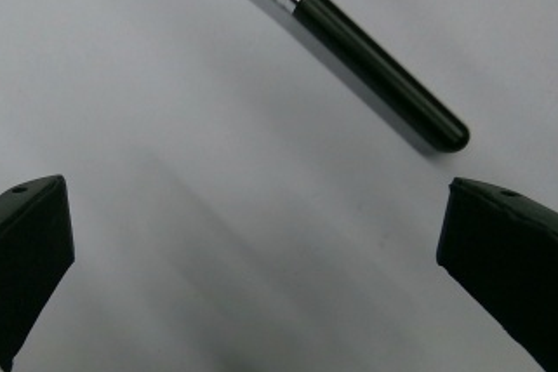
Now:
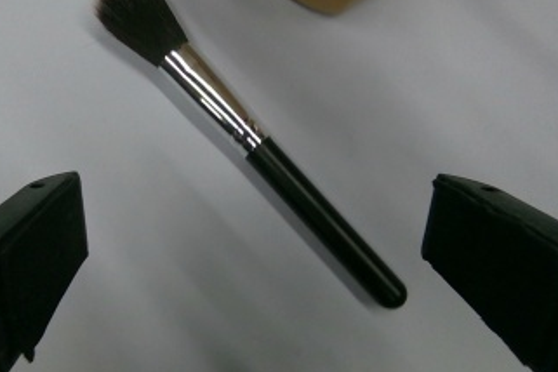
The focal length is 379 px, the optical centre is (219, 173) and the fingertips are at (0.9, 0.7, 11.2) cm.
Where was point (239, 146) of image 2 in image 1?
[285, 0]
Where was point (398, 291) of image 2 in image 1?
[461, 132]
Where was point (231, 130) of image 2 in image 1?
out of view
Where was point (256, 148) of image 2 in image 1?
out of view
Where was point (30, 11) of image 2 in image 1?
out of view
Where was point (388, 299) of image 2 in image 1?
[449, 141]
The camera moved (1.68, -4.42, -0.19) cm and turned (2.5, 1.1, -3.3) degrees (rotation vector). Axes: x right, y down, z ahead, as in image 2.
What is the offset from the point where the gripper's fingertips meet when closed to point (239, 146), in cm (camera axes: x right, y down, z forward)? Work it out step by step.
Same point in image 1: (285, 0)
Lens distortion: small
Without the rotation = (285, 0) rotated by (-2.5, -1.1, 3.3) degrees = (286, 24)
Shift in y = 24 - 146 = -122 px
Pixels from centre = 24 - 173 = -149 px
Depth = (focal length * move down - pixels from centre * move ahead) / shift = (379 * (-4.42) - (-149) * (-0.19)) / (-122) = (-1675.18 - 28.31) / (-122) = -1703.49 / (-122) = 14.0 cm
Right of the camera = (x - centre x) * depth / focal length = (239 - 219) * 14.0 / 379 = 0.7 cm
Down from the camera = (y - centre y) * depth / focal length = (146 - 173) * 14.0 / 379 = -1.0 cm
From the fingertips = (right, down, depth) - fingertips = (0.7, -1.0, 14.0) - (0.9, 0.7, 11.2) = (-0.2, -1.7, 2.8) cm
Between the fingers? no
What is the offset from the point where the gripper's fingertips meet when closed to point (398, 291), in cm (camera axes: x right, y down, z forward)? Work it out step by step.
Same point in image 1: (461, 132)
Lens distortion: small
Without the rotation = (461, 132) rotated by (-2.5, -1.1, 3.3) degrees = (452, 163)
Shift in y = 163 - 291 = -128 px
Pixels from centre = 163 - 173 = -10 px
Depth = (focal length * move down - pixels from centre * move ahead) / shift = (379 * (-4.42) - (-10) * (-0.19)) / (-128) = (-1675.18 - 1.9) / (-128) = -1677.08 / (-128) = 13.1 cm
Right of the camera = (x - centre x) * depth / focal length = (398 - 219) * 13.1 / 379 = 6.2 cm
Down from the camera = (y - centre y) * depth / focal length = (291 - 173) * 13.1 / 379 = 4.1 cm
From the fingertips = (right, down, depth) - fingertips = (6.2, 4.1, 13.1) - (0.9, 0.7, 11.2) = (5.3, 3.4, 1.9) cm
Between the fingers? no
